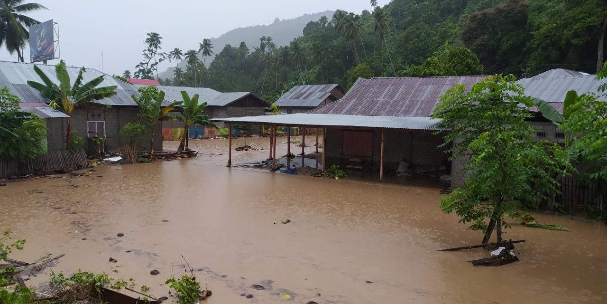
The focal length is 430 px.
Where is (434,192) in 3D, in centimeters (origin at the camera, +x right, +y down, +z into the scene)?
(444, 137, 1459)

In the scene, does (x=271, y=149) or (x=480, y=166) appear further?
(x=271, y=149)

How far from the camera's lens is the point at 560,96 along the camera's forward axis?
14.4 meters

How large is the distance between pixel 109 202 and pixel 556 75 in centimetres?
1586

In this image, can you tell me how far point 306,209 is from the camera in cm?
1213

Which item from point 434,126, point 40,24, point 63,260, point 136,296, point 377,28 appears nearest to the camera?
point 136,296

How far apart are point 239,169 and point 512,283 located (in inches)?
536

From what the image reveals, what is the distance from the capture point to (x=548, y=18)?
34688 mm

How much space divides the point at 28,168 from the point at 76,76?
7.42 m

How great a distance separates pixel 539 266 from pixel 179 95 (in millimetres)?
32844

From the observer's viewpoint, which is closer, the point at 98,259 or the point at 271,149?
the point at 98,259

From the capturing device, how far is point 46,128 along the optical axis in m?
15.9

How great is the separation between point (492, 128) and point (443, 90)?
505 inches

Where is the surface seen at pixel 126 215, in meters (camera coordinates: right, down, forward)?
(-4.48, 1.62, 10.91)

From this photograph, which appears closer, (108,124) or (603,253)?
(603,253)

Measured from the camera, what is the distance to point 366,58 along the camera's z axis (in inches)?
2431

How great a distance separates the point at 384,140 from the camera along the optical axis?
62.8 feet

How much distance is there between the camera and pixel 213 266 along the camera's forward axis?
7535 millimetres

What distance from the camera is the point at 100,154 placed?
806 inches

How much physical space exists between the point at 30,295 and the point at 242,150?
2116cm

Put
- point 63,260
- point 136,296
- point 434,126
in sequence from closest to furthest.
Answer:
point 136,296 → point 63,260 → point 434,126

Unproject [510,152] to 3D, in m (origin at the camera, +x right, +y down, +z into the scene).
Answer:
(3.65, 0.00, 7.59)

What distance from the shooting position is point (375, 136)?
64.7ft
